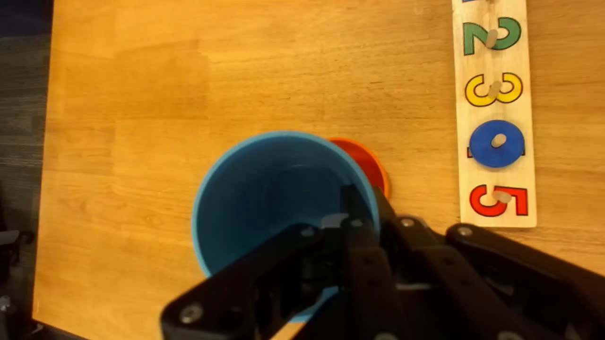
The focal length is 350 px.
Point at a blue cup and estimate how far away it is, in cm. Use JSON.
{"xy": [265, 198], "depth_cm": 20.7}
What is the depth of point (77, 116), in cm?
49.9
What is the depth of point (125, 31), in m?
0.466
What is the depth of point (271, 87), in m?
0.372
